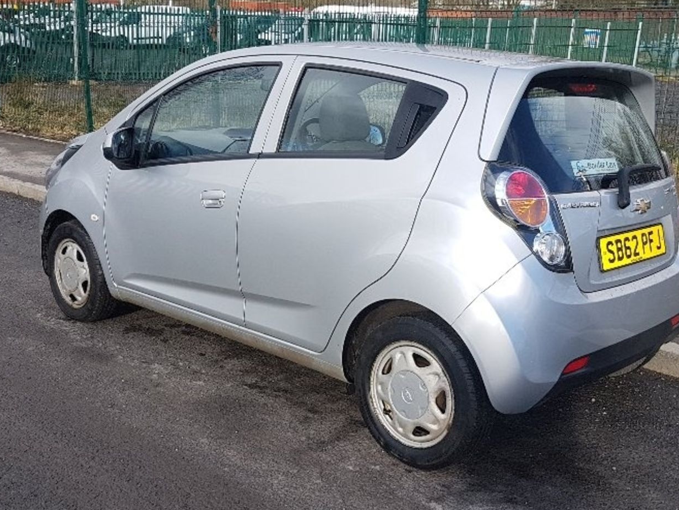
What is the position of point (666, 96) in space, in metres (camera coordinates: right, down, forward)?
(2.79, -1.35, 7.18)

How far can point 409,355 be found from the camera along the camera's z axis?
3474 millimetres

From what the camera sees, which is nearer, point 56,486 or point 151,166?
point 56,486

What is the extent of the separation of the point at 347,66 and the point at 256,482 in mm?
1863

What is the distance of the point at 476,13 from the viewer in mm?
8348

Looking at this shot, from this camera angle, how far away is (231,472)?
11.5ft

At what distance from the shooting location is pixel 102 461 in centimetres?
356

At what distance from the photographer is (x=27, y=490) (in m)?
3.30

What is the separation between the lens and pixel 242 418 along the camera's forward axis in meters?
4.02

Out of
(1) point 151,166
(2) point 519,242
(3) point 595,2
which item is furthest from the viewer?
(3) point 595,2

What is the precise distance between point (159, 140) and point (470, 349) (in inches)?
88.0

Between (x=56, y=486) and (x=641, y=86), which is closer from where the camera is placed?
(x=56, y=486)

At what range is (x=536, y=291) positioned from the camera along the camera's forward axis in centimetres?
315

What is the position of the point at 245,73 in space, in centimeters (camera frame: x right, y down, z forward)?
(-48, -92, 431)

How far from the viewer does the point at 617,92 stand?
3.86 meters

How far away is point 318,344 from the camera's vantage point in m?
3.82

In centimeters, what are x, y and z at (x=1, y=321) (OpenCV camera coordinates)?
(-210, 41, 526)

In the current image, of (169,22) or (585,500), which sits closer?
(585,500)

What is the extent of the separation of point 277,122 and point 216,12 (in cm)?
718

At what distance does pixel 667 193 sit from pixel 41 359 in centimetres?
335

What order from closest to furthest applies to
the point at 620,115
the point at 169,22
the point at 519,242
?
the point at 519,242 → the point at 620,115 → the point at 169,22

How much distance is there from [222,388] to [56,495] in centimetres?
121

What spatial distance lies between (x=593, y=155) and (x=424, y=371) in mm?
1151
